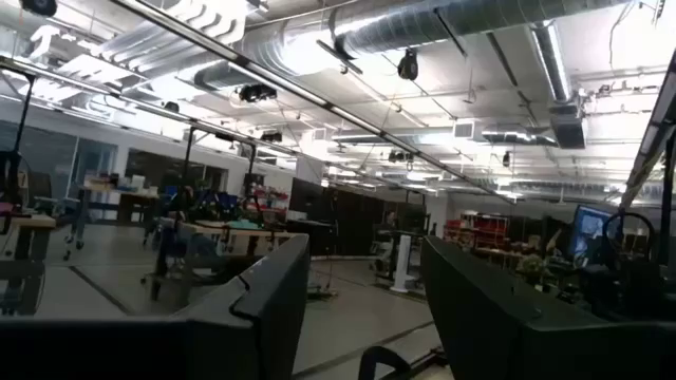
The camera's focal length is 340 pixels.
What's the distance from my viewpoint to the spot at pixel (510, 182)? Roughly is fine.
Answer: Estimated at 479 cm.
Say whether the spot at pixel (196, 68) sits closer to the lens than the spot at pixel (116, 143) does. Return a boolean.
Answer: True
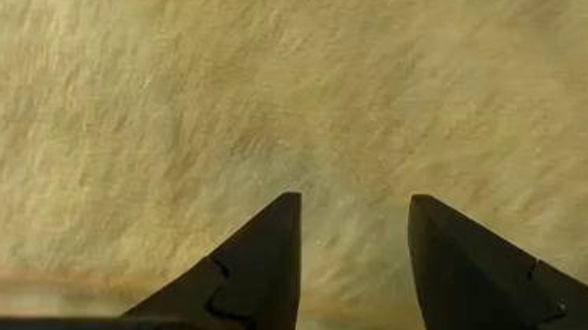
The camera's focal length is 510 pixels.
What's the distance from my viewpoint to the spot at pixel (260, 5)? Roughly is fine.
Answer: Estimated at 14 cm.
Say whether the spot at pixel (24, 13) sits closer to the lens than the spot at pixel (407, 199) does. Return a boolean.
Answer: False
